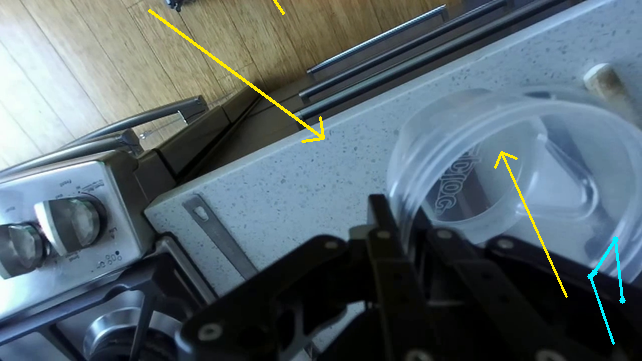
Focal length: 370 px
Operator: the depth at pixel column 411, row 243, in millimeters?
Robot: 150 millimeters.
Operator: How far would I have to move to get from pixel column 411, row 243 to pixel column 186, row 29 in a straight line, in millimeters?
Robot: 1207 millimeters.
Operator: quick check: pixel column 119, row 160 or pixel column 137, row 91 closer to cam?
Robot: Pixel column 119, row 160.
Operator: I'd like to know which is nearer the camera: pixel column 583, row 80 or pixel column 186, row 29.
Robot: Pixel column 583, row 80.
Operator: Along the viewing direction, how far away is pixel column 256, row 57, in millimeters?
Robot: 1169 millimeters.
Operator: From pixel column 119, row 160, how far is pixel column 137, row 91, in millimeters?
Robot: 971 millimeters.
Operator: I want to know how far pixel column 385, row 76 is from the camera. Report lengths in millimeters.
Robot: 401 millimeters.
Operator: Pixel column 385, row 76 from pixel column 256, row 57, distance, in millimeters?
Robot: 865 millimeters.
